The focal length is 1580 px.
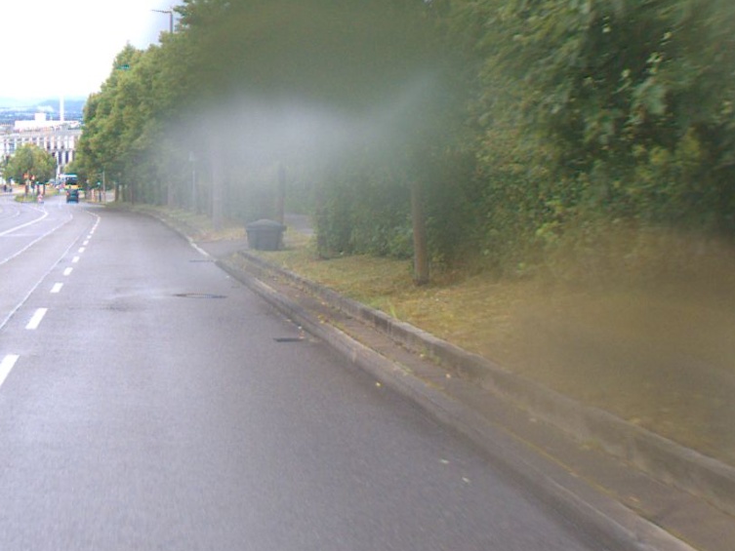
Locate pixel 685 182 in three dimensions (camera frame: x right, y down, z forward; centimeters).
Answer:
(214, -61, 1109)

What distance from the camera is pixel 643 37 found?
30.3ft

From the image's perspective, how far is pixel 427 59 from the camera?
63.6 feet

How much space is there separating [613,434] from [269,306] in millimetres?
13300

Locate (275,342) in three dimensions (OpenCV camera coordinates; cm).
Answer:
(-98, 69, 1679)

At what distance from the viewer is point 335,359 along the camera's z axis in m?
15.3

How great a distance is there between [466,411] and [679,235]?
290cm

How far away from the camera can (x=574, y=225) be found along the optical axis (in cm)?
1553

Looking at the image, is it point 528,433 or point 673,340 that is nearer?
point 528,433

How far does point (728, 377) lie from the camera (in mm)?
10208

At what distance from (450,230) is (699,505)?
14.1m

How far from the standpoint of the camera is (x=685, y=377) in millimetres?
10357

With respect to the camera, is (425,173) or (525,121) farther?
(425,173)

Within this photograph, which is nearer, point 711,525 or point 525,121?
point 711,525

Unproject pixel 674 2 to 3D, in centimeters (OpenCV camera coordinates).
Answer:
(167, -143, 888)

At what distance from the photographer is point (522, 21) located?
9325mm

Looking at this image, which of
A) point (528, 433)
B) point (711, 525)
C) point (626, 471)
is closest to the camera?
point (711, 525)

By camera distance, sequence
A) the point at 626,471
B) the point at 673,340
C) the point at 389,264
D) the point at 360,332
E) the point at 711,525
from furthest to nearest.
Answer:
the point at 389,264 → the point at 360,332 → the point at 673,340 → the point at 626,471 → the point at 711,525

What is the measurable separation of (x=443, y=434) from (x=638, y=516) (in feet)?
11.0

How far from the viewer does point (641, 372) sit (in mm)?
10901

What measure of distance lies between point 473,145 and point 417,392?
6.06 meters

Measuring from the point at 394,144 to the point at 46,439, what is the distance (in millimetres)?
9207

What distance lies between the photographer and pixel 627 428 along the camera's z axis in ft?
29.1
